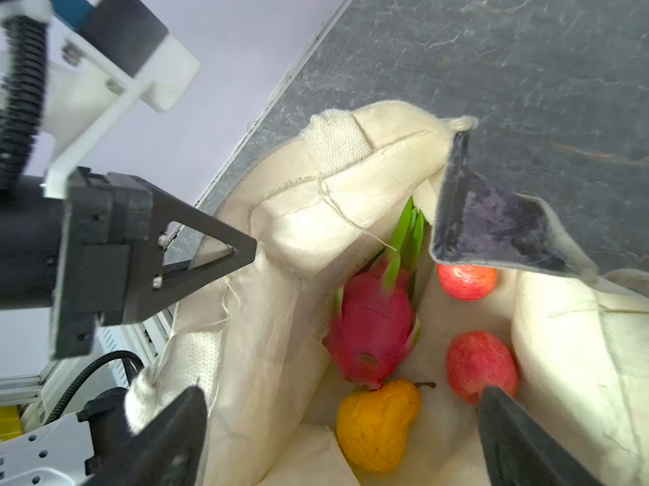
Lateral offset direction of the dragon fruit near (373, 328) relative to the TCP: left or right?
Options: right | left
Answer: right
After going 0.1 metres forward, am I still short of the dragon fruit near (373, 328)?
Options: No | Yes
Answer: Yes
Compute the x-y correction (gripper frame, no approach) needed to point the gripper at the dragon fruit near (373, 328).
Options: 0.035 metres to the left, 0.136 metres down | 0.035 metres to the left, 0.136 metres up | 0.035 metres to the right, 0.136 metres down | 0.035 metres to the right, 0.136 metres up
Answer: 0.035 metres to the right, 0.136 metres down
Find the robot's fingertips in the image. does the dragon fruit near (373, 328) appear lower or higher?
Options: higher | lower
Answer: higher
